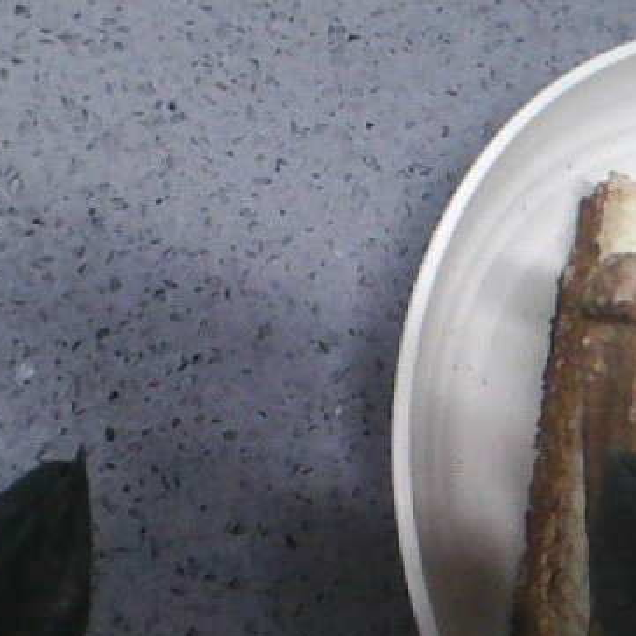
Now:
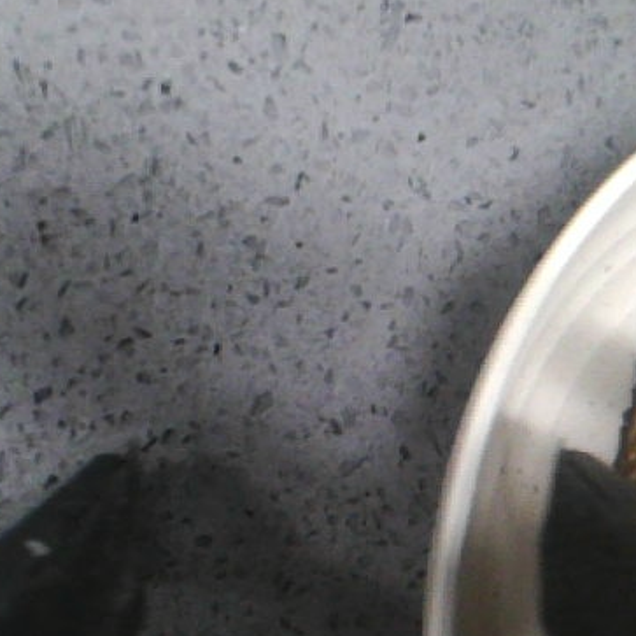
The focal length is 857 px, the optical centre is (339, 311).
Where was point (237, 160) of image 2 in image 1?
[230, 153]
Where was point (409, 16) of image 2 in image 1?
[350, 36]
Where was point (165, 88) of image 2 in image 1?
[172, 106]
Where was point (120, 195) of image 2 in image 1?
[145, 186]
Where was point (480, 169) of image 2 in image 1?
[419, 145]
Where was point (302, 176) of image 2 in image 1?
[280, 161]
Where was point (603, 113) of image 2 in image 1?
[513, 94]
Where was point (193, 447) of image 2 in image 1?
[217, 365]
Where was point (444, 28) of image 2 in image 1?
[379, 43]
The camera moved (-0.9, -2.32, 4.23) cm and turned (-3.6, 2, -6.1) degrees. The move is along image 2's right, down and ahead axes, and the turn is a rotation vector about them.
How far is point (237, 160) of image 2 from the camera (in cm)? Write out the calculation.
Match in image 1: (230, 153)
Lens distortion: small
Corrected for the turn = (230, 153) rotated by (3.6, -2, 6.1) degrees = (218, 83)
Disparity in y = 83 − 160 = -77 px
Pixels from centre = 83 − 311 = -228 px
Depth = (focal length × move down − pixels from centre × move ahead) ÷ disparity = (857 × (-2.32) − (-228) × 4.23) ÷ (-77) = (-1988.24 − (-964.44)) ÷ (-77) = -1023.8 ÷ (-77) = 13.3 cm
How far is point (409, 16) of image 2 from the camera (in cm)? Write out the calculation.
Match in image 1: (350, 36)
Lens distortion: small
Corrected for the turn = (350, 36) rotated by (3.6, -2, 6.1) degrees = (353, -23)
Disparity in x = 353 − 409 = -56 px
Pixels from centre = 353 − 339 = 14 px
Depth = (focal length × move right − pixels from centre × move ahead) ÷ disparity = (857 × (-0.9) − 14 × 4.23) ÷ (-56) = (-771.3 − 59.22) ÷ (-56) = -830.52 ÷ (-56) = 14.8 cm
